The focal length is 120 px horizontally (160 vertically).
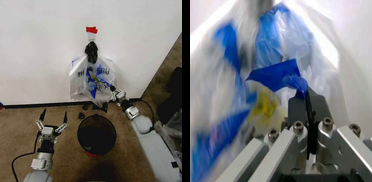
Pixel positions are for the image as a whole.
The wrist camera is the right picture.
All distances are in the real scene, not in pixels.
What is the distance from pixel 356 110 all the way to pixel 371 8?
14.3cm

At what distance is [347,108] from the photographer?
0.795 ft

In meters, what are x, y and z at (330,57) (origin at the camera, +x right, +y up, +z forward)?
(0.100, 0.051, 0.241)

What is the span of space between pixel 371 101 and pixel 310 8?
0.183 meters

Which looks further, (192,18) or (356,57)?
(192,18)

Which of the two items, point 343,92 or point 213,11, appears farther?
point 213,11

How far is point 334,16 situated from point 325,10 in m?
0.020

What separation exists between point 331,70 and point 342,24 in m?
0.068

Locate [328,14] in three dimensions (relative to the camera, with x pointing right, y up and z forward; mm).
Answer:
(91, 111, 231)

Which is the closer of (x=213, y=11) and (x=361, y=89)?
(x=361, y=89)

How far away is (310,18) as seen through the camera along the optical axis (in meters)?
0.245

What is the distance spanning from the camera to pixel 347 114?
0.801ft

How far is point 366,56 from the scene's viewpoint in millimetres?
216

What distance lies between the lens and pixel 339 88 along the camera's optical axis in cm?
24.2

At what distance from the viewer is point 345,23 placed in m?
0.222

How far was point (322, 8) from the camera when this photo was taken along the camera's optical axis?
0.233m

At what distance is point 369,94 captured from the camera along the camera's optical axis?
223 millimetres
